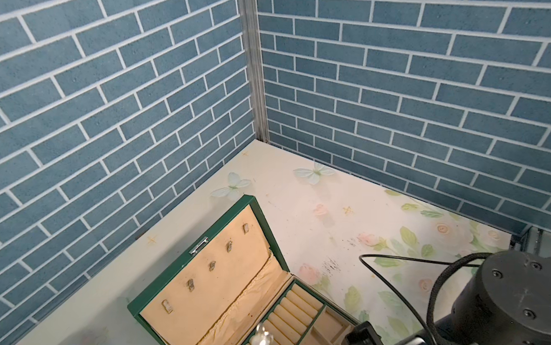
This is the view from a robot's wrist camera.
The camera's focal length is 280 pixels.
What is the depth value of pixel x=311, y=9?
[A] 670 millimetres
[B] 1118 millimetres
[C] 241 millimetres
[D] 402 millimetres
[A] 670 millimetres
how far is pixel x=455, y=247 from pixel x=378, y=57 in real life
[A] 412 millimetres
[B] 850 millimetres
[C] 199 millimetres
[A] 412 millimetres
Say how far pixel x=311, y=9 is from pixel x=211, y=240.
[A] 268 millimetres
[B] 1072 millimetres
[C] 536 millimetres
[D] 2143 millimetres
[C] 536 millimetres
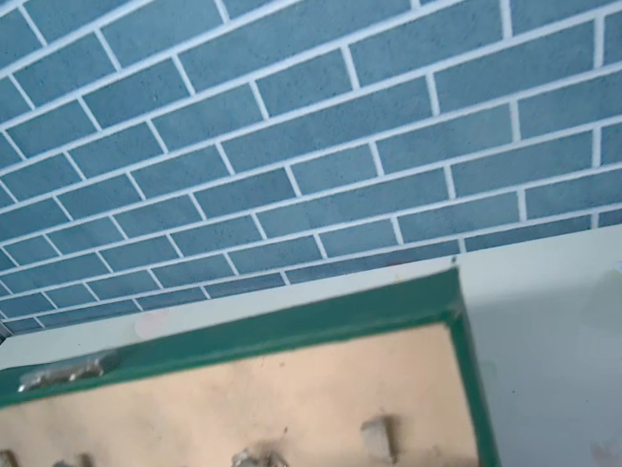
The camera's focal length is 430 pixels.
What is the depth value of pixel x=373, y=11?
[A] 187 millimetres
[B] 363 millimetres
[B] 363 millimetres
how far is pixel x=412, y=450 from pixel x=435, y=391 in real life
[A] 41 millimetres
[B] 78 millimetres
[C] 147 millimetres
[D] 22 millimetres
[D] 22 millimetres
Say how far pixel x=547, y=134 is from pixel x=431, y=206.
[A] 173 millimetres
[B] 118 millimetres
[C] 80 millimetres
[B] 118 millimetres
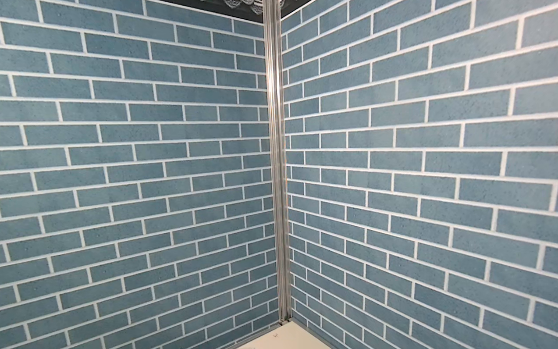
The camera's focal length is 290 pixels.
What is the depth value of pixel x=62, y=308?
[A] 1138 millimetres
[B] 596 millimetres
[B] 596 millimetres
how far is pixel x=197, y=133 from pixel x=238, y=322 in real life
[A] 273 millimetres
[B] 71 millimetres
[C] 535 millimetres
[D] 139 millimetres
[C] 535 millimetres
Say how far pixel x=286, y=180 is from pixel x=300, y=291.
[A] 71 millimetres
[B] 198 millimetres
[C] 118 millimetres
[D] 331 millimetres
[D] 331 millimetres
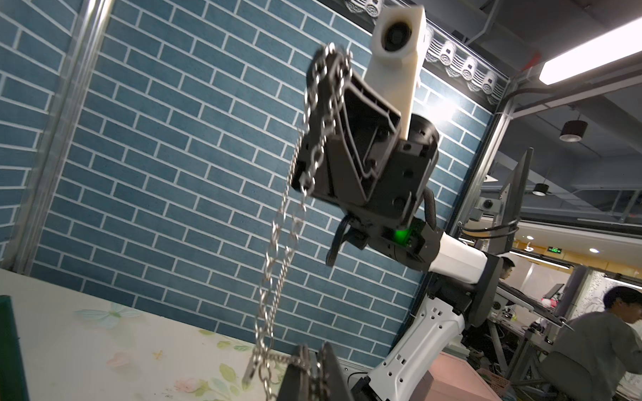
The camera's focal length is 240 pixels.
What is the depth value of pixel x=294, y=101?
[A] 627 millimetres
[B] 209 millimetres
[C] 362 millimetres
[A] 627 millimetres
how far is pixel x=557, y=103 from pixel x=294, y=101 in real life
[A] 1479 millimetres
[B] 727 millimetres
[B] 727 millimetres
Say how far pixel x=391, y=221 is from pixel x=379, y=338.
[A] 477 millimetres
[B] 1103 millimetres
[C] 725 millimetres
[D] 313 millimetres
[C] 725 millimetres
